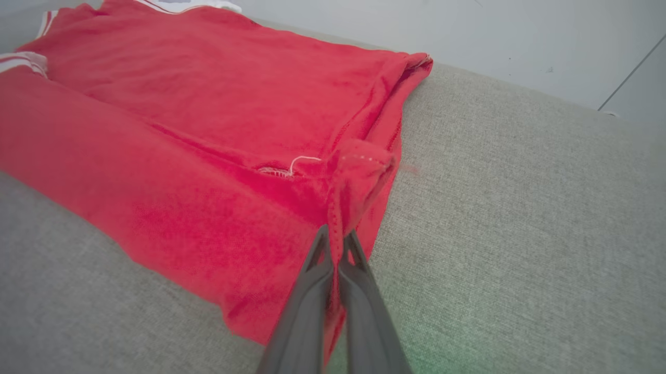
the point at (534,183) vs the point at (585,236) farther: point at (534,183)
depth at the point at (222,58) (m): 0.232
the point at (223,55) observed depth (m): 0.234
farthest of the point at (89,290) and the point at (592,54): point at (592,54)
the point at (534,183) / the point at (592,54) distance (m): 0.373
depth at the point at (409,138) (m): 0.179
Euclidean distance the point at (223,55) to the point at (585,236) (m): 0.302
